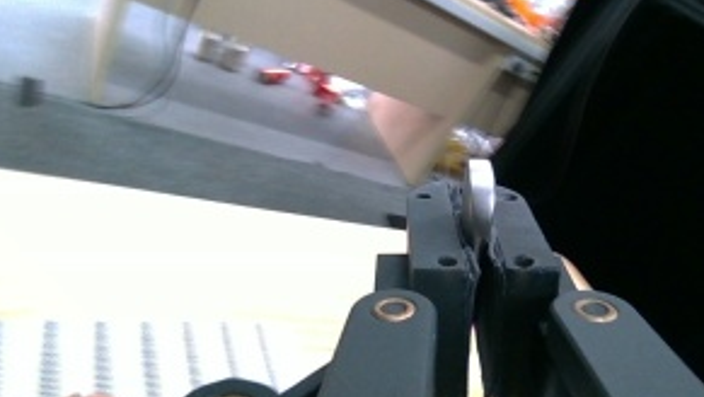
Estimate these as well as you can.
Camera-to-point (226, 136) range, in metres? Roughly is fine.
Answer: Approx. 1.8 m.
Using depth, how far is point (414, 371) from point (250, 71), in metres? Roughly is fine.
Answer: Approx. 2.3 m.
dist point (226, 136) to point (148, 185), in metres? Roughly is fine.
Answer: Approx. 0.4 m.
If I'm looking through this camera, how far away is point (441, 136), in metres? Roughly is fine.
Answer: Approx. 2.0 m.
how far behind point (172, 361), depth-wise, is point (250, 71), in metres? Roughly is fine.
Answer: Approx. 1.9 m.
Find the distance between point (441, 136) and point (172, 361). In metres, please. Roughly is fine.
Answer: Approx. 1.8 m.
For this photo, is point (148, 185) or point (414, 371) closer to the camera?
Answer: Point (414, 371).
